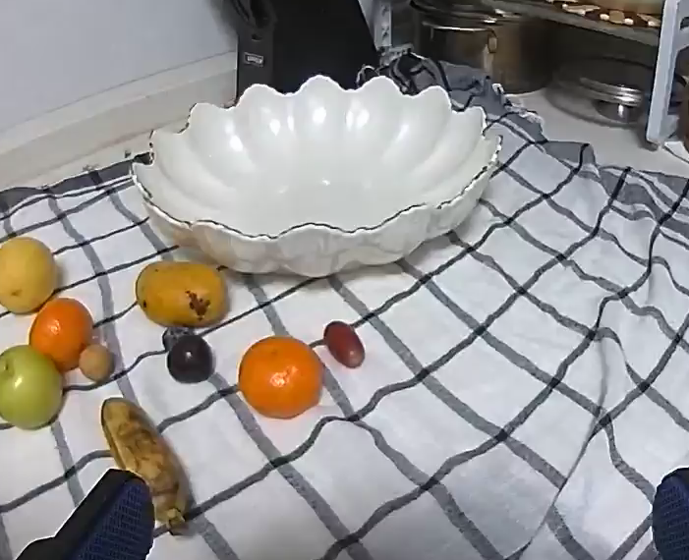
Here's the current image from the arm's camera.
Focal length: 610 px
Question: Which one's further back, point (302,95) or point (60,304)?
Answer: Point (302,95)

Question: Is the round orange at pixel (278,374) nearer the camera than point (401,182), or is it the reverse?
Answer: The round orange at pixel (278,374)

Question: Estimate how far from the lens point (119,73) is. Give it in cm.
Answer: Approximately 65.3cm

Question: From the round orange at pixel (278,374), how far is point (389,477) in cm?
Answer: Approximately 7.9cm

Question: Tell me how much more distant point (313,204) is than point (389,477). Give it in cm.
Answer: Approximately 21.9cm

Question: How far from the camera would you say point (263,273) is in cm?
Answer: Approximately 44.0cm

